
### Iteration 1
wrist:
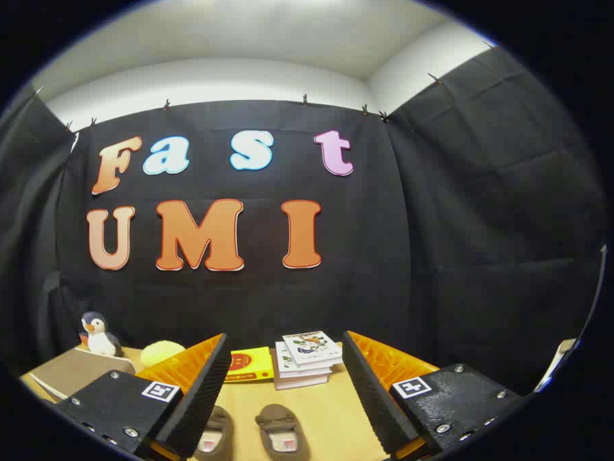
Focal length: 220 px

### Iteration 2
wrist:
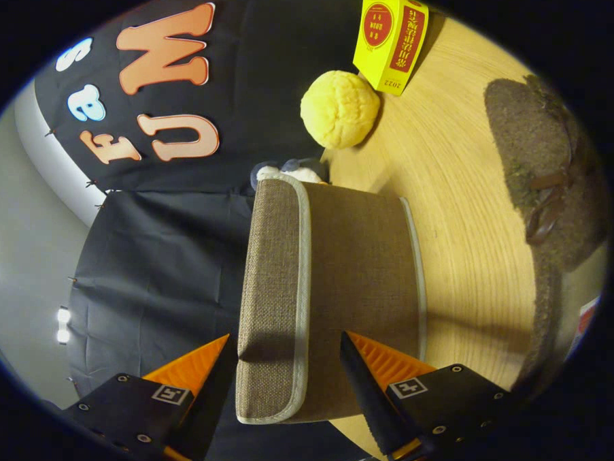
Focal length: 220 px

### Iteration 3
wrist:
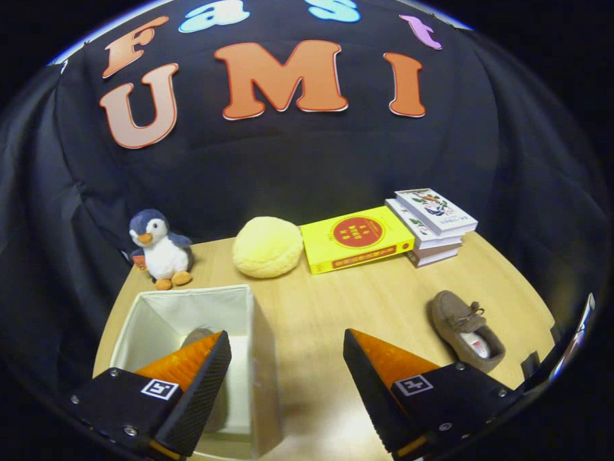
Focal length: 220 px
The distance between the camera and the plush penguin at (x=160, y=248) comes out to 44.8 cm.
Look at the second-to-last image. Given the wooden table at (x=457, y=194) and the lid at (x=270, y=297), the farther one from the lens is the wooden table.
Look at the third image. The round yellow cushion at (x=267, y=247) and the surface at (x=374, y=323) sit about 27.7 cm from each other.
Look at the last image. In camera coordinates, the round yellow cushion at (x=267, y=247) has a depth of 45.4 cm.
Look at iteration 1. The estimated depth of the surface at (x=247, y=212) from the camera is 86.0 cm.
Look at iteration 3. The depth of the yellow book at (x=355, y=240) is 53.4 cm.
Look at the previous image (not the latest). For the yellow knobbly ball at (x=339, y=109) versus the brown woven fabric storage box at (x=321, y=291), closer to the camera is the brown woven fabric storage box.
